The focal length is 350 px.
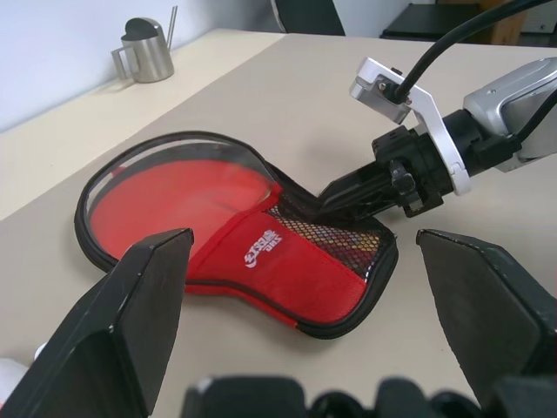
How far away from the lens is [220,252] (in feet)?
0.87

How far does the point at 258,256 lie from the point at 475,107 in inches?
7.09

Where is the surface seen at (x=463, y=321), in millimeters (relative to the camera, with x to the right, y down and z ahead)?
(44, 27, 81)

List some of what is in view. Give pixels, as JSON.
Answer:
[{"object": "round red rubber-faced paddle", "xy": [164, 195]}]

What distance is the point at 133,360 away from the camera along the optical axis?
6.3 cm

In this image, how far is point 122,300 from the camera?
6.3 centimetres

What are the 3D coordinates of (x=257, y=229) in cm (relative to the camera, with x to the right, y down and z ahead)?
(-1.6, 1.7, 27.6)

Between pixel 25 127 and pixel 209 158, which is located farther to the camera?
pixel 25 127

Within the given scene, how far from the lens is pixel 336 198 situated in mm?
272

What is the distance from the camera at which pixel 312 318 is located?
0.739 feet

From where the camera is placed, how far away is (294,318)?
0.743ft

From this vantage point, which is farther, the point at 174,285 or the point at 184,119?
the point at 184,119

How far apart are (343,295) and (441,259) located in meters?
0.15

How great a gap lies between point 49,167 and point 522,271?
1.728 feet

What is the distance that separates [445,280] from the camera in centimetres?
9.0

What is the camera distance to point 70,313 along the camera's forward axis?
2.47 inches

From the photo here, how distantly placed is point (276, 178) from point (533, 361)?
0.28 metres
